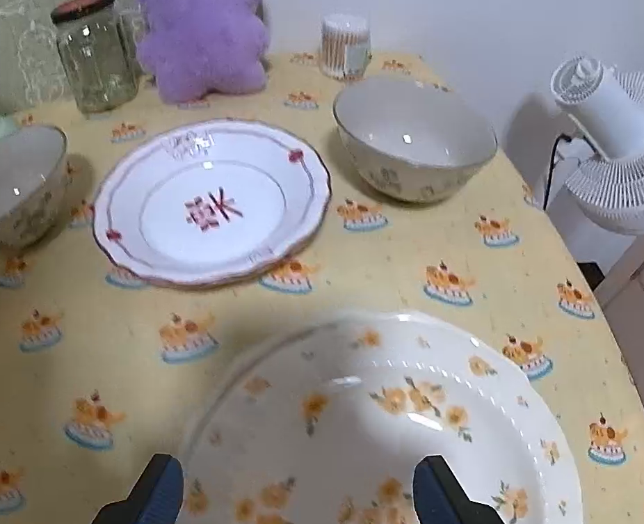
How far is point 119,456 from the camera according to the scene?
8.34 inches

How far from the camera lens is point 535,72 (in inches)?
24.44

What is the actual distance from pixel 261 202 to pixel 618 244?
124.5 centimetres

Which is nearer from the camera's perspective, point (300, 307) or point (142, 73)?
point (300, 307)

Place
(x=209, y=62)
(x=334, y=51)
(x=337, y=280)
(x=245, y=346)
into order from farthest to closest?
(x=334, y=51), (x=209, y=62), (x=337, y=280), (x=245, y=346)

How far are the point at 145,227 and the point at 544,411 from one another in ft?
0.988

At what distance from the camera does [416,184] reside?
298 mm

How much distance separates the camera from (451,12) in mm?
523

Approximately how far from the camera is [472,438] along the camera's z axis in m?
0.214

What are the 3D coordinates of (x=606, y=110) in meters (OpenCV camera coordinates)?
(0.379, -0.226, 0.463)

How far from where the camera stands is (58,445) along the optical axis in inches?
8.32

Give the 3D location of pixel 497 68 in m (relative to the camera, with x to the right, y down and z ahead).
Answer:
(0.282, -0.327, 0.608)

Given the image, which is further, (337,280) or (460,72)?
(460,72)

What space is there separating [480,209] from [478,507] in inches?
12.43

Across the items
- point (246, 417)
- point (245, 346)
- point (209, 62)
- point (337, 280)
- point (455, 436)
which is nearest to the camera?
point (246, 417)

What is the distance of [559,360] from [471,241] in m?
0.117

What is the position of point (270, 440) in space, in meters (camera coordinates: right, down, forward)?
(-0.025, 0.087, 0.196)

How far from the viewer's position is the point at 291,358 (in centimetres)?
21.5

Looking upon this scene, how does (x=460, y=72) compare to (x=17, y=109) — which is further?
(x=460, y=72)

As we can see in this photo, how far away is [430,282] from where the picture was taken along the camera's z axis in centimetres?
30.3

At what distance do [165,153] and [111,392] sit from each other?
0.206 m

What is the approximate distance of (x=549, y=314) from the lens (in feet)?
0.968

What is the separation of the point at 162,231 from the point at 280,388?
171 mm
